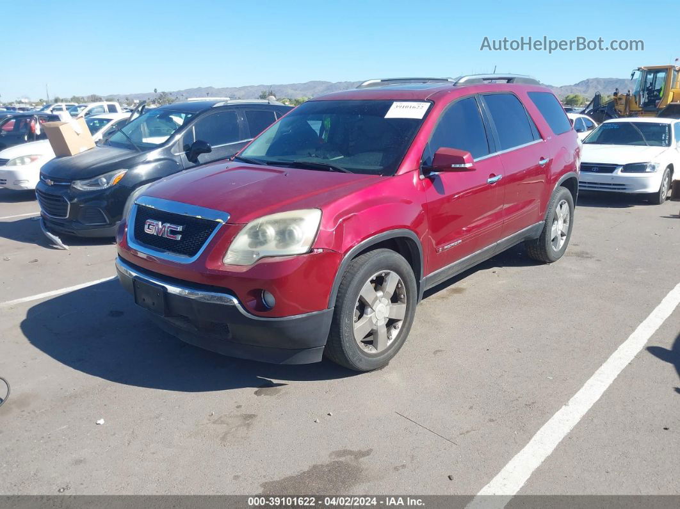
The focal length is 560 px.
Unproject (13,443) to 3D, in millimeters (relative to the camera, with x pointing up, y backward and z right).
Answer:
(-1044, -3121, -1804)

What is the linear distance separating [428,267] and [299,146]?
145 centimetres

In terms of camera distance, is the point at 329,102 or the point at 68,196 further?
the point at 68,196

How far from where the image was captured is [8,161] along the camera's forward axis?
1039 cm

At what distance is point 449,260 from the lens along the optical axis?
177 inches

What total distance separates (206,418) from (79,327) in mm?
1895

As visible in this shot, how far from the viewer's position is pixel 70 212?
7.10m

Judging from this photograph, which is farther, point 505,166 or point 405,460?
point 505,166

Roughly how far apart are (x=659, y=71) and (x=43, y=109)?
1225 inches

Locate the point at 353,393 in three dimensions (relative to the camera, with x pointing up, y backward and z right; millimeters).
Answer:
(-895, -3637, 89)

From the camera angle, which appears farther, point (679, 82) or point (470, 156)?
point (679, 82)

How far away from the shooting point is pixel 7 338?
4473mm

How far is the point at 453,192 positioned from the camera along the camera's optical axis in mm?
4312

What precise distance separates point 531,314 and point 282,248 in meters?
2.61

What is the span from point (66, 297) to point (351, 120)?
3.17 m

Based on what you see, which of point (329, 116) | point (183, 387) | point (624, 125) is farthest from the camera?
point (624, 125)

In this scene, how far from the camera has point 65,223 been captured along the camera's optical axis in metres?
7.17

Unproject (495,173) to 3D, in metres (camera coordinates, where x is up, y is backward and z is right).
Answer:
(0.69, -4.80, 1.32)

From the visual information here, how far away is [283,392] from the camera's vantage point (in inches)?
144

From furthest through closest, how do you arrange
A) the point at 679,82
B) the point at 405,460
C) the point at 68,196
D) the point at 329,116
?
the point at 679,82
the point at 68,196
the point at 329,116
the point at 405,460

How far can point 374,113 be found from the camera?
4500 millimetres

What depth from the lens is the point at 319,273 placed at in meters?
3.34

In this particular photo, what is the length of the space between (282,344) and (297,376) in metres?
0.58
